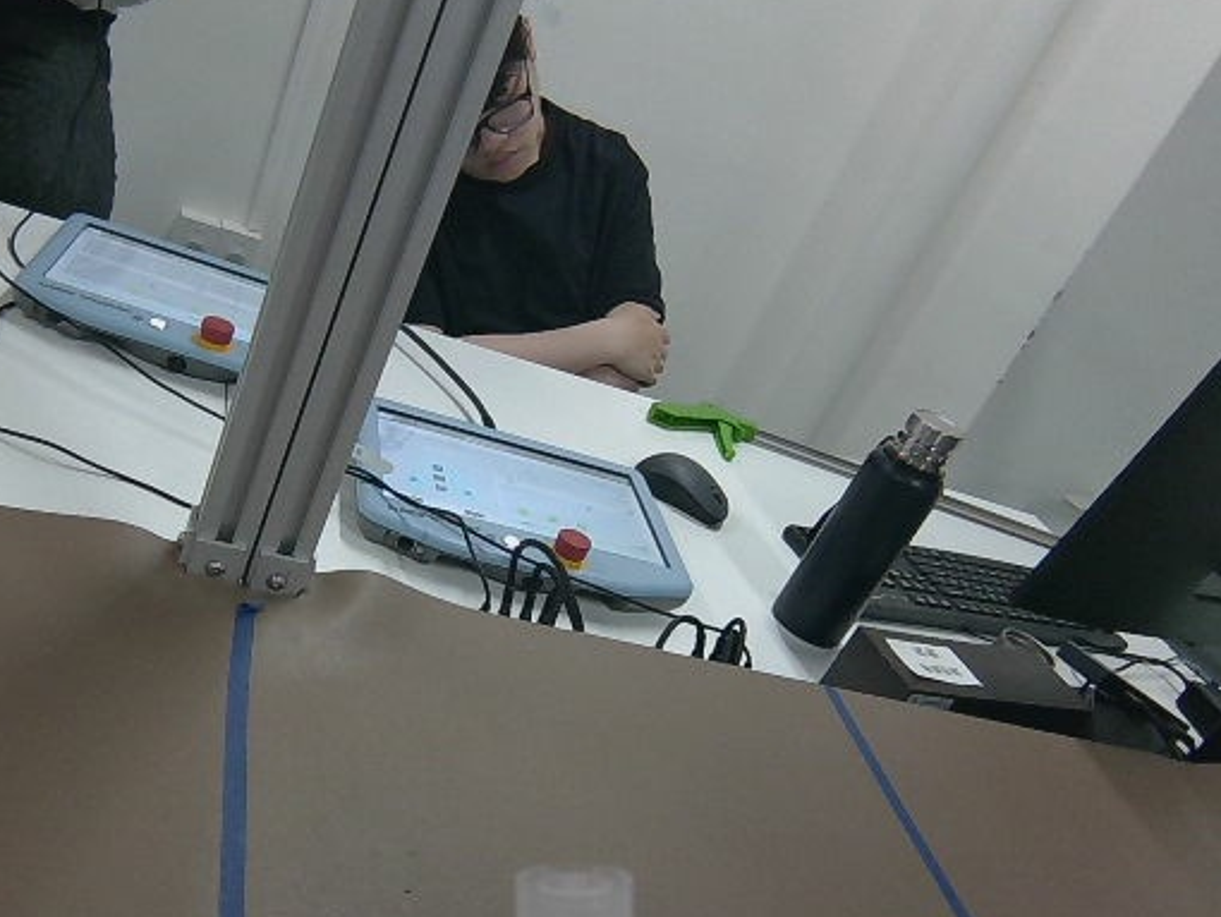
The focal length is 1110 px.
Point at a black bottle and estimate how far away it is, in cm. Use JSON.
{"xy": [889, 499], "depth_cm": 95.7}
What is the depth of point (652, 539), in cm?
101.1
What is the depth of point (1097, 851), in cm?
71.4
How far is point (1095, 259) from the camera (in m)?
2.054
